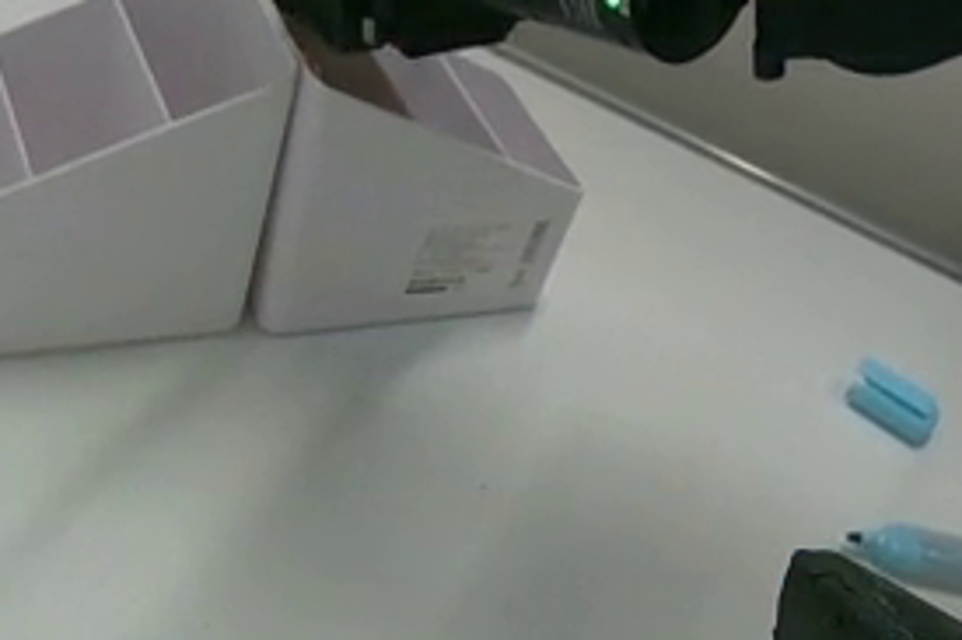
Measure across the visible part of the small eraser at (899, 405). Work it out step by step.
Physical size ≈ 4.4 cm
Edge pixels: (854, 378), (935, 427)
Size in pixels = √((935 - 854)² + (427 - 378)²) = 95 px
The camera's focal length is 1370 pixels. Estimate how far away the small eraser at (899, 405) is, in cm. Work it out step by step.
Depth = focal length × physical size / size in pixels = 1370 × 4.4 / 95 = 63.5 cm
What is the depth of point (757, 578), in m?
0.57
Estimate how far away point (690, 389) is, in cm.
64.3
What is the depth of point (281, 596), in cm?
50.6
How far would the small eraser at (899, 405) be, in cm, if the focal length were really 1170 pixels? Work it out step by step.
Depth = focal length × physical size / size in pixels = 1170 × 4.4 / 95 = 54.2 cm
